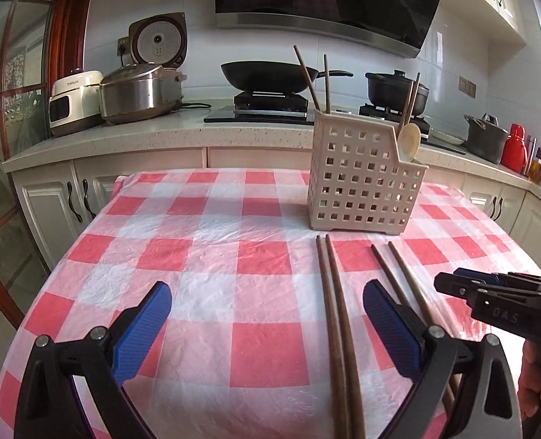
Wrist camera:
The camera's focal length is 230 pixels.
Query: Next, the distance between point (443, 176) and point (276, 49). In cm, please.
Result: approximately 82.2 cm
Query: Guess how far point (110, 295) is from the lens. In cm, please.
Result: approximately 18.6 cm
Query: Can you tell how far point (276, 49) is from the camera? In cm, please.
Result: approximately 81.7 cm
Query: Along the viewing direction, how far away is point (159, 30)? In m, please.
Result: approximately 0.627 m
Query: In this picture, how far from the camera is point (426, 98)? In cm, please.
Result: approximately 60.6 cm
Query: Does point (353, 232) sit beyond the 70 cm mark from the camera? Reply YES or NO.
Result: NO
